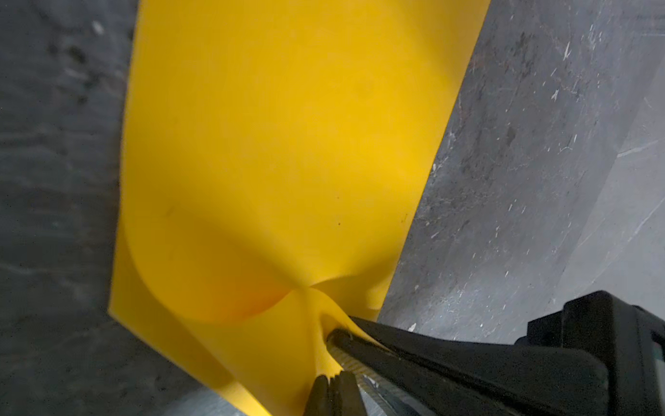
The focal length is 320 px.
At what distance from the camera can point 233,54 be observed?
0.063m

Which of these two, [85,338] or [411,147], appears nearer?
[85,338]

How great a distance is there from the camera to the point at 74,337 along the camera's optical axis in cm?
6.0

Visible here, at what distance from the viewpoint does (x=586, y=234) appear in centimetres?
62.6

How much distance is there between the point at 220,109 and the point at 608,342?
0.126 metres

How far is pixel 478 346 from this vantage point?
0.098m

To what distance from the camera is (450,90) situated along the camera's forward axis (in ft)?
0.388

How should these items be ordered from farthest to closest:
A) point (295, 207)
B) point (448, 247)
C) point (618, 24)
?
point (618, 24), point (448, 247), point (295, 207)

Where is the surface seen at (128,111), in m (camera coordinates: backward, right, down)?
(-0.054, -0.034, -0.015)

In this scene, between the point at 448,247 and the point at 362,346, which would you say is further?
the point at 448,247

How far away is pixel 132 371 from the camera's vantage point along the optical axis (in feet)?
0.230

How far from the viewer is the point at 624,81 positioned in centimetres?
37.4

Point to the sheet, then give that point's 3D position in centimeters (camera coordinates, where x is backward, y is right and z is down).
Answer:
(298, 112), at (-7.6, -0.8, -2.1)

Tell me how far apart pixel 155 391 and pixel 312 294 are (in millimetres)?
47

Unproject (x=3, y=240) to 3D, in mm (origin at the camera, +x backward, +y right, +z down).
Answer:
(-49, -50, 5)

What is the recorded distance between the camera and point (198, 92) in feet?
0.199

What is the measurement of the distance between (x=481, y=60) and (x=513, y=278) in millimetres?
242

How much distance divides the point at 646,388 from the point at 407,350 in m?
0.067
